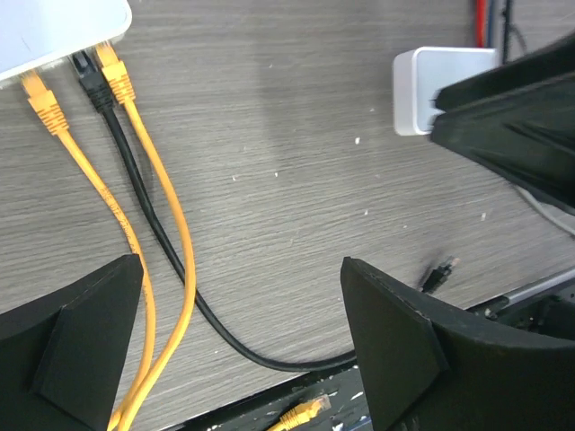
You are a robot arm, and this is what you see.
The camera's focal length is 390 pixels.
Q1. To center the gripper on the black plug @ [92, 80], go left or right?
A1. left

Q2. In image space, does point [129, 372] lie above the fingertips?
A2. no

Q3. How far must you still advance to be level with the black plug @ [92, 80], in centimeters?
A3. 11.9 cm

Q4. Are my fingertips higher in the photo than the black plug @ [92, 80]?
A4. no

